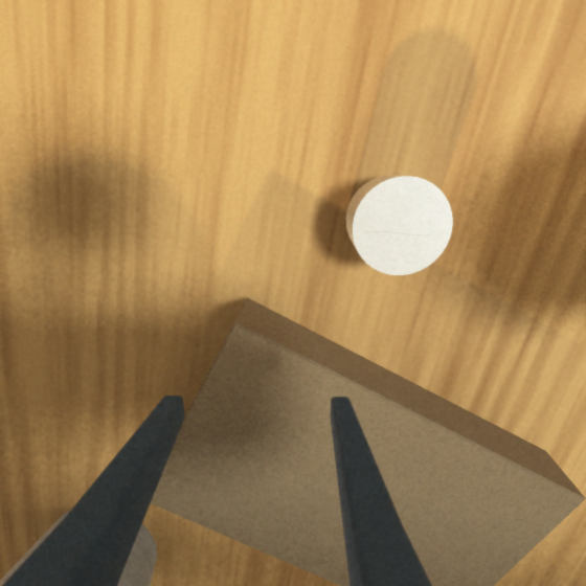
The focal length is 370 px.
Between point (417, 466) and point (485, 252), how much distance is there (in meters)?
0.083

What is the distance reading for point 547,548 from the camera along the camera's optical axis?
18.2 centimetres

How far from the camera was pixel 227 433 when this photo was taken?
0.137 metres

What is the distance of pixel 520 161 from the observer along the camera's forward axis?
0.420ft

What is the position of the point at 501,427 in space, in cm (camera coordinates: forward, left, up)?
(16.1, -9.1, -5.9)

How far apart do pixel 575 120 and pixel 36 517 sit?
29.3 cm

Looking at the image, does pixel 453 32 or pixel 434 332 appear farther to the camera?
pixel 434 332

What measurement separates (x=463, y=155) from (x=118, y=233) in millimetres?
129

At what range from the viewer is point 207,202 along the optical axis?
0.137 m

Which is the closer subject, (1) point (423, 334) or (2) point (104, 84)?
(2) point (104, 84)

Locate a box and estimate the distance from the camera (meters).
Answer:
[286,472], 0.141 meters

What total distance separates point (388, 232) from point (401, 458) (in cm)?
8.4

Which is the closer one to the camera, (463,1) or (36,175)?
(463,1)

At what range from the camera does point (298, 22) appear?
11.8 centimetres

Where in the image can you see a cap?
(399, 223)

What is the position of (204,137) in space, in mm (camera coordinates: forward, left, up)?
(130, 31, 55)

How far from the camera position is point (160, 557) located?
196 millimetres

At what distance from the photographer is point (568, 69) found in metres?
0.119

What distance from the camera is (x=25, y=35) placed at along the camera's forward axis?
12.3 cm
